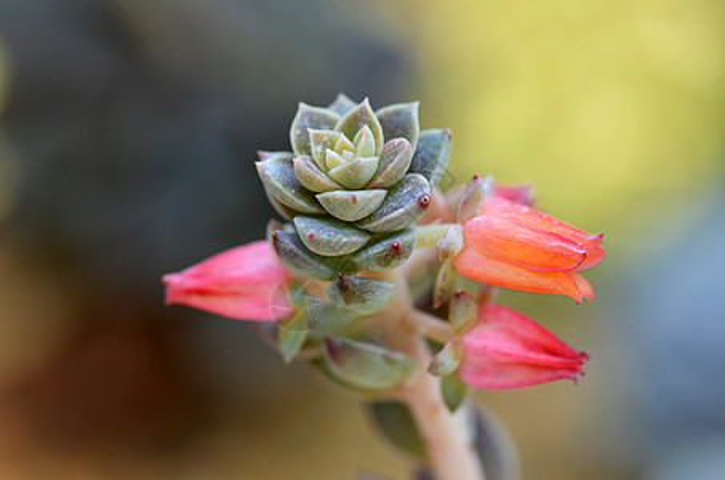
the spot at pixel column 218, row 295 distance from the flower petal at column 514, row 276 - 3 centimetres.
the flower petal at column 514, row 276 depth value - 11 centimetres.
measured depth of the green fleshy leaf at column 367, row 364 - 12 centimetres.
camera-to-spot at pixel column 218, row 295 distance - 12 centimetres.
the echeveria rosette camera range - 11 centimetres.
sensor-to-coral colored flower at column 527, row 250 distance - 11 centimetres.
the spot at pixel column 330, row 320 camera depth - 12 centimetres.
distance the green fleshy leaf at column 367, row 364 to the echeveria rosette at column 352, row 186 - 2 centimetres.
